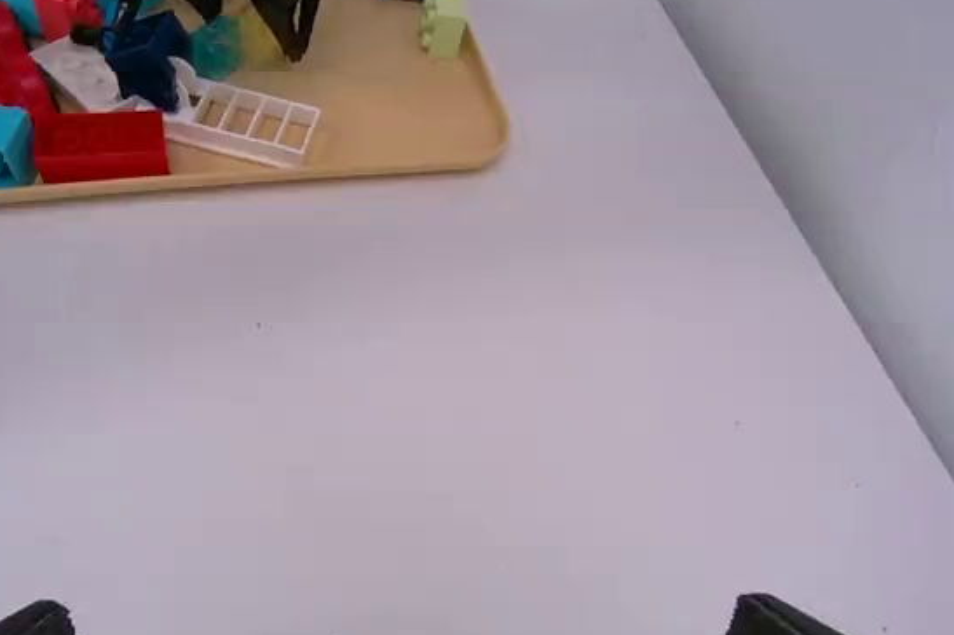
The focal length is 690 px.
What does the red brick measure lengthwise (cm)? Maybe 6.4cm.
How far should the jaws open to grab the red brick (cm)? About 3.5cm, judging by the image.
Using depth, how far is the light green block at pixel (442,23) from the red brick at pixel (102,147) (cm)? That's roughly 22.7cm.
